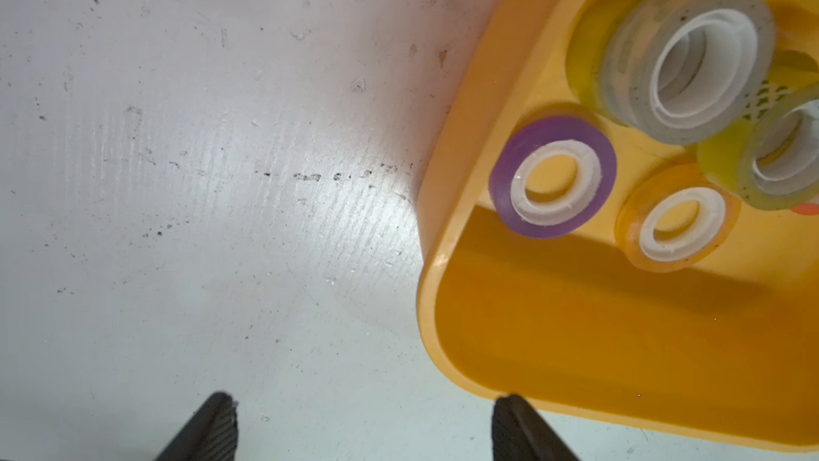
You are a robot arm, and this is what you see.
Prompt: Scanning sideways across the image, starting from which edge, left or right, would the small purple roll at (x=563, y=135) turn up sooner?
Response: right

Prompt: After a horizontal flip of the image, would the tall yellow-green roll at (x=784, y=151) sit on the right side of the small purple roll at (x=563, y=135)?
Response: no

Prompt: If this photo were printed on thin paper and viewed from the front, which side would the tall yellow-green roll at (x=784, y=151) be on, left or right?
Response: right

